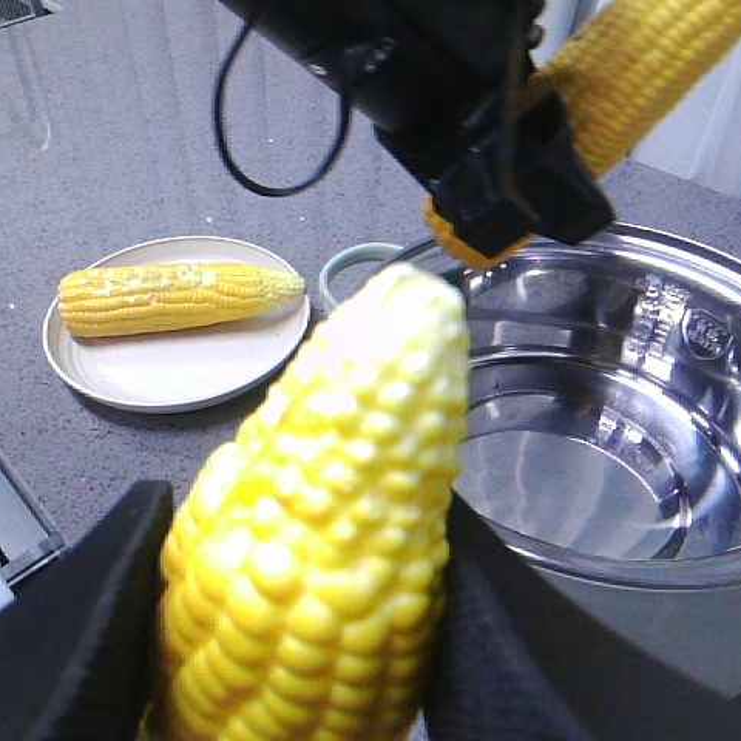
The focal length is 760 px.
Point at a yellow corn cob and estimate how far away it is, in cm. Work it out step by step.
Position in the image: (104, 301)
Edges: (59, 304), (305, 288)
Apparent size = √((305 - 59)² + (304 - 288)²) = 247 px
Actual size ≈ 17.9 cm
Distance from the camera = focal length · actual size / apparent size = 760 · 17.9 / 247 = 55.1 cm
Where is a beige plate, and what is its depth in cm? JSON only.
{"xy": [187, 369], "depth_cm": 54.3}
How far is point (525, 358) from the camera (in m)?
0.465
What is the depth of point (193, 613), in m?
0.087
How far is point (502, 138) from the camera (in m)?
0.259
